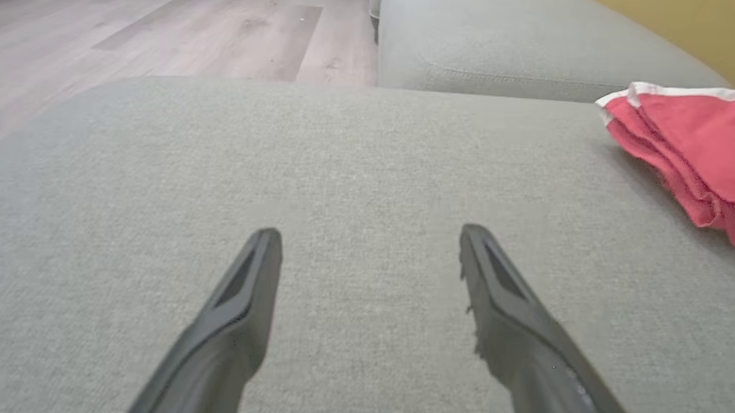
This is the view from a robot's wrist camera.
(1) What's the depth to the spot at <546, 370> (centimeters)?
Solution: 7.0 centimeters or so.
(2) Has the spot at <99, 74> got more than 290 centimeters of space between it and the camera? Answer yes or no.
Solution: no
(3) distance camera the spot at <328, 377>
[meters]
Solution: The camera is 0.206 meters from the spot at <328, 377>.
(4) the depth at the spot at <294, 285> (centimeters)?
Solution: The spot at <294, 285> sits about 24.4 centimeters away.
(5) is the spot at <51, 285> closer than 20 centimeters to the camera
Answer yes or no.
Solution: no
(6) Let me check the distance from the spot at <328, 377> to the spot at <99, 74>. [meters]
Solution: My estimate is 1.537 meters.
